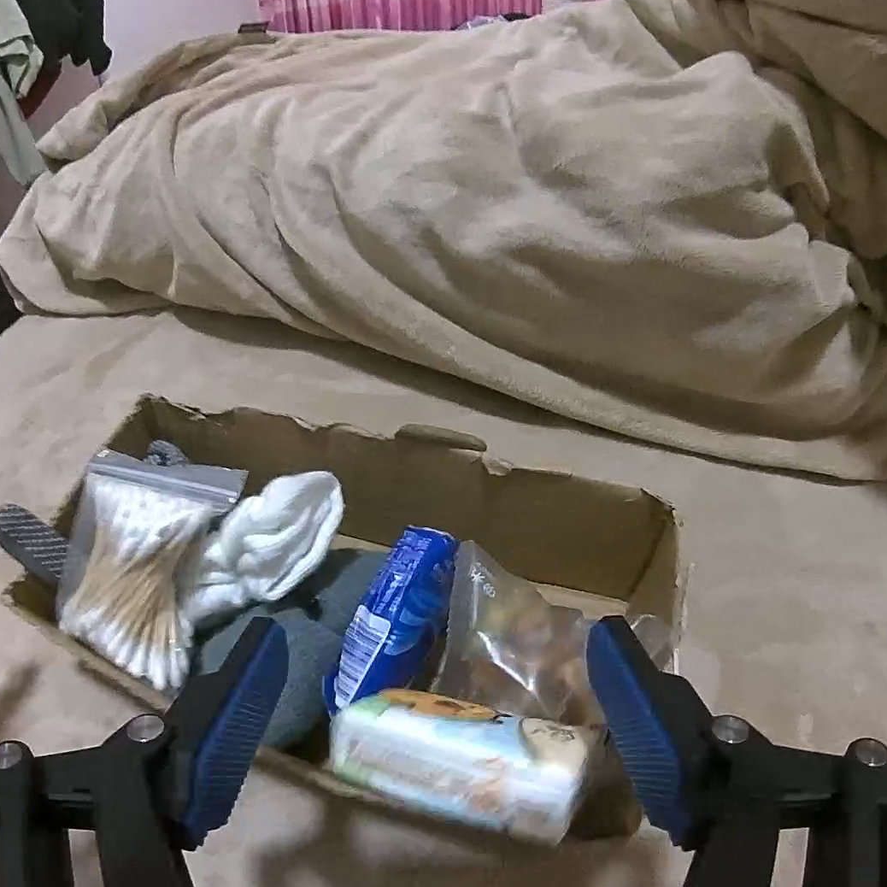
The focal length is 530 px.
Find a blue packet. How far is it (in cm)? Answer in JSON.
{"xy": [400, 616], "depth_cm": 16.1}
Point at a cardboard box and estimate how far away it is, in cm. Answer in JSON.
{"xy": [599, 546], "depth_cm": 20.4}
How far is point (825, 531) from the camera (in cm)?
24.6
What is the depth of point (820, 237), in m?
0.220
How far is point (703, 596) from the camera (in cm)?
22.8
